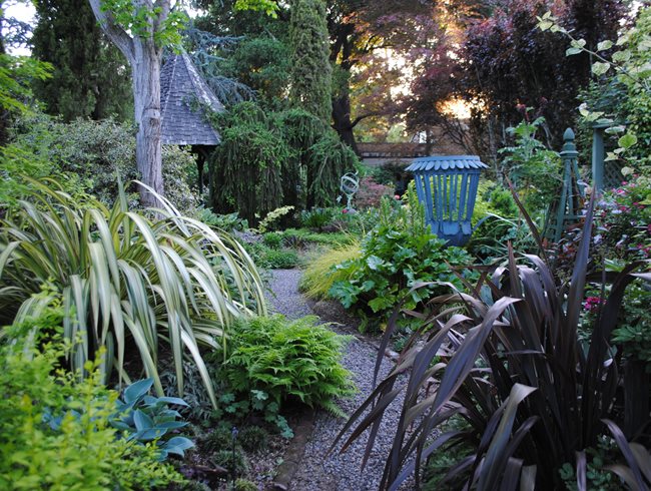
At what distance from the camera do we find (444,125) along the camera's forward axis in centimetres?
1312

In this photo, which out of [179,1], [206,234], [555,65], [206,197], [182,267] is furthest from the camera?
[206,197]

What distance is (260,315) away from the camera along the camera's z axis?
2.53 metres

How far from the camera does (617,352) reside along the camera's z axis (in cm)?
132

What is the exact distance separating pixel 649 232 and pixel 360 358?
168 cm

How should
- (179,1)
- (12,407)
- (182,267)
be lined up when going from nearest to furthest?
(12,407), (182,267), (179,1)

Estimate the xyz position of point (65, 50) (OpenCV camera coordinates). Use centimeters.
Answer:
(-493, -370, 894)

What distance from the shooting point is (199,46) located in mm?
13219

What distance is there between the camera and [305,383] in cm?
199

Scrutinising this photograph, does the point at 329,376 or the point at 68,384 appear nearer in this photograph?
the point at 68,384

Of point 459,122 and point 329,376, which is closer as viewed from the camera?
point 329,376

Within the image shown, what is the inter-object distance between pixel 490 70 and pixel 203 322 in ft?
29.8

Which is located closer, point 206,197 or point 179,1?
point 179,1

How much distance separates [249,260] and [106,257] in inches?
35.2

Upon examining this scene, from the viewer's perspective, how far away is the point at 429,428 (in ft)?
3.67

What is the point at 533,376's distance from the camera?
47.4 inches

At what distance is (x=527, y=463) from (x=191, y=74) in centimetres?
1019

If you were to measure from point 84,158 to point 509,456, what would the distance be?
464 cm

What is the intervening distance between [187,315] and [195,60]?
40.4 ft

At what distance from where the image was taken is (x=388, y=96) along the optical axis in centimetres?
1397

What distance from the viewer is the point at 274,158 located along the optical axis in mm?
9023

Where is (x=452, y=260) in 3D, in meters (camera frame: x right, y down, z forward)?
(0.94, 0.11, 3.50)

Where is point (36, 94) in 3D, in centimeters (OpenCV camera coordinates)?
(-544, -284, 886)
